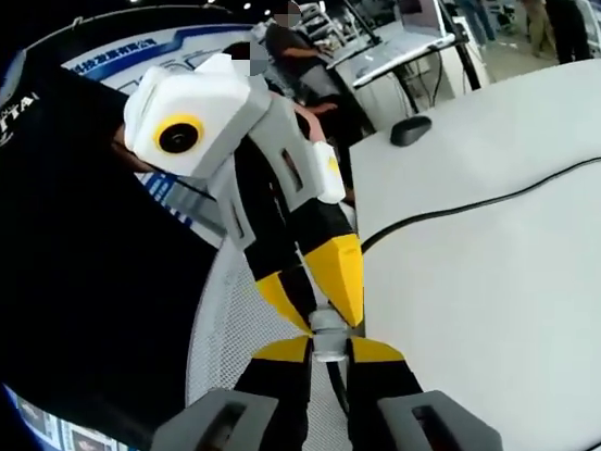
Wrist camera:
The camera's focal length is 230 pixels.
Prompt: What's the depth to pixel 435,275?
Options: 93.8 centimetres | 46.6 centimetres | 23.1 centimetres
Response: 23.1 centimetres

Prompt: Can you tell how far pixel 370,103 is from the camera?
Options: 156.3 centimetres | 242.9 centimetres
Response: 156.3 centimetres

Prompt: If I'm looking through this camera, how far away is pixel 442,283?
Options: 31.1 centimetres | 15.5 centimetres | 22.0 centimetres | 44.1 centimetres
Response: 22.0 centimetres

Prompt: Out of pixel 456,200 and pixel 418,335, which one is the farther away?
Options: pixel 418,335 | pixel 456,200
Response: pixel 456,200

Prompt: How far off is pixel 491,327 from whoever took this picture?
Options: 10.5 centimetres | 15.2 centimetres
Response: 15.2 centimetres

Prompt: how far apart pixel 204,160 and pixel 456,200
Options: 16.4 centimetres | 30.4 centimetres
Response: 30.4 centimetres

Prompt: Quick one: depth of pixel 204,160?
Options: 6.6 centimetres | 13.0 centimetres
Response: 13.0 centimetres

